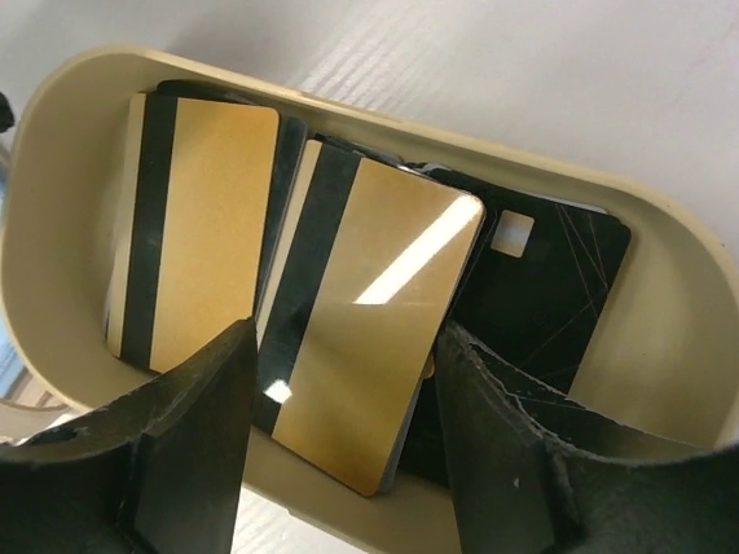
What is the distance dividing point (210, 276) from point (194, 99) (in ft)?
0.170

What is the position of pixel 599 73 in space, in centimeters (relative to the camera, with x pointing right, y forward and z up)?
(6.1, 14.9, 5.4)

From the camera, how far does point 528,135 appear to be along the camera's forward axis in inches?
6.13

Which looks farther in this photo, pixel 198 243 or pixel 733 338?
pixel 198 243

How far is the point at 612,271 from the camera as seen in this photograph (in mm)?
137

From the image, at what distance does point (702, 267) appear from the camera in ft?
0.414

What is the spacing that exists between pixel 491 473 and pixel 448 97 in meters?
0.108

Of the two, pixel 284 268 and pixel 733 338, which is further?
pixel 284 268

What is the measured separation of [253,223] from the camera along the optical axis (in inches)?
6.20

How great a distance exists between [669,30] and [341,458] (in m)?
0.140

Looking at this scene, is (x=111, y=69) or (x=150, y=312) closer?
(x=111, y=69)

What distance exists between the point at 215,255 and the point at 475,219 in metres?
0.078

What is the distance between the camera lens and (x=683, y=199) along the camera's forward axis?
5.82 inches

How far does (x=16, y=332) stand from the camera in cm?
15.8

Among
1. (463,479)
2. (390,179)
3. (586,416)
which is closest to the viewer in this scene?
(586,416)

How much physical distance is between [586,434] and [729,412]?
0.206 ft

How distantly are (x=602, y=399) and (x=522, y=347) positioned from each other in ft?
0.081

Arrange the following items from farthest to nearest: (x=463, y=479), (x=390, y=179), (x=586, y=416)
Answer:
1. (x=390, y=179)
2. (x=463, y=479)
3. (x=586, y=416)

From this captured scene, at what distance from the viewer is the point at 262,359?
0.156 metres

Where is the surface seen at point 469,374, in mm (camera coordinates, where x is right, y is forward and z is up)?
(19, 106, -18)

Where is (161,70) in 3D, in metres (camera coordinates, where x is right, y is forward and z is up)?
(-0.058, 0.151, 0.057)

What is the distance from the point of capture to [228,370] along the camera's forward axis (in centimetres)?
11.2

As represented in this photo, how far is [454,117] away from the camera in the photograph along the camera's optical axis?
16.0cm
